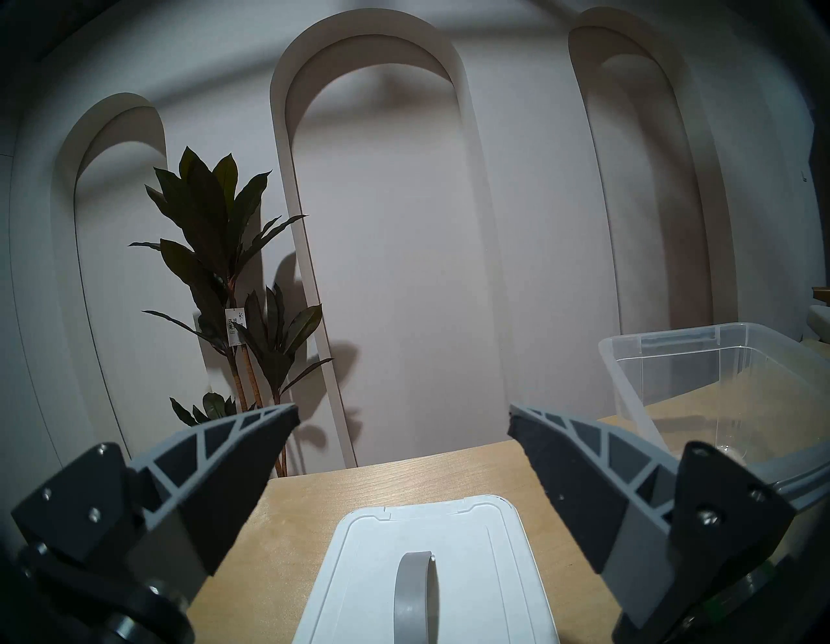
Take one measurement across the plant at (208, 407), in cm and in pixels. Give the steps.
Actual size ≈ 21.0 cm
Endpoints: (175, 412), (235, 404)
Apparent size = √((235 − 175)² + (412 − 404)²) = 61 px
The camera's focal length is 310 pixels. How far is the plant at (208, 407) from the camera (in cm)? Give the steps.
Distance = focal length × actual size ÷ apparent size = 310 × 21.0 ÷ 61 = 106.7 cm
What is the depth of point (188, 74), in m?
1.117
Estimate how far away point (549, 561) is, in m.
0.261
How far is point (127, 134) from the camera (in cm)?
128.9
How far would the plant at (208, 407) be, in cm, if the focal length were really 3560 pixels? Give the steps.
Distance = focal length × actual size ÷ apparent size = 3560 × 21.0 ÷ 61 = 1225.6 cm
